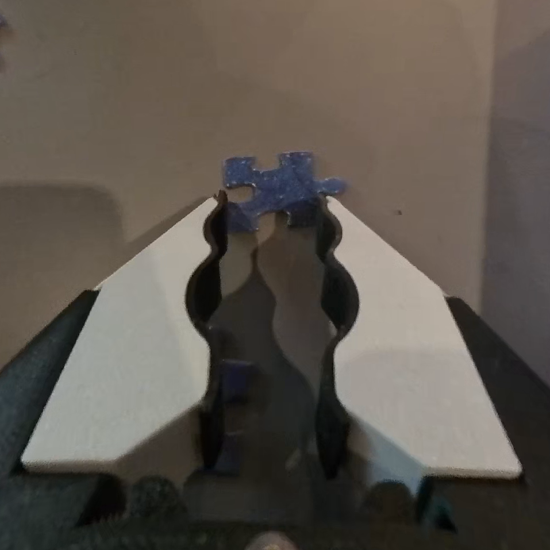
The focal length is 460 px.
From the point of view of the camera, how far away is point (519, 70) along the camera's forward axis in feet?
0.55

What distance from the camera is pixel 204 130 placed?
0.526 ft

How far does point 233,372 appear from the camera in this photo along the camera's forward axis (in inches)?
5.67

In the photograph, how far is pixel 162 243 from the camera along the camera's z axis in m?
0.11

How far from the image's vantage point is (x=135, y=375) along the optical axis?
0.253ft

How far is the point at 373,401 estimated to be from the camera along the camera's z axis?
0.241 feet

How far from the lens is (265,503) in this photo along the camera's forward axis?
138 mm
